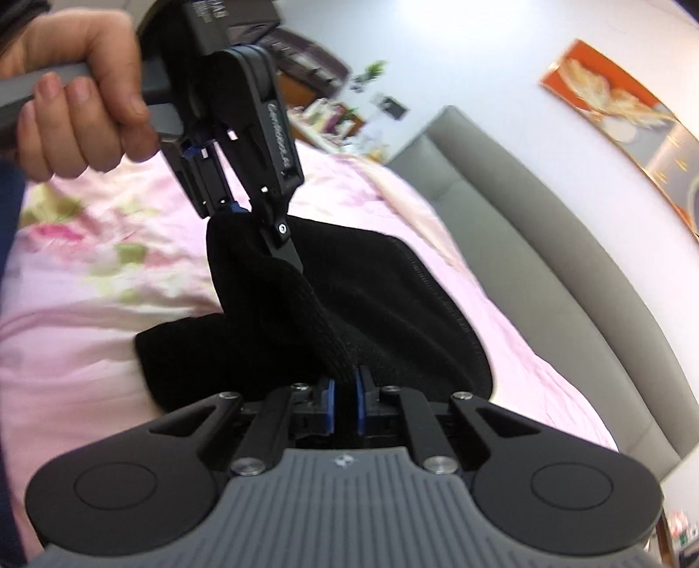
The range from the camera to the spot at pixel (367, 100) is 70.5in.
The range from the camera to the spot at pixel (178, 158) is 7.7in.
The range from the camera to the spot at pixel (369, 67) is 70.2in.
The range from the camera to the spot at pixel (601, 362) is 35.9in.
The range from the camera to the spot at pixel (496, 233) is 46.1in.
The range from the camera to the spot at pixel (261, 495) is 1.9in.
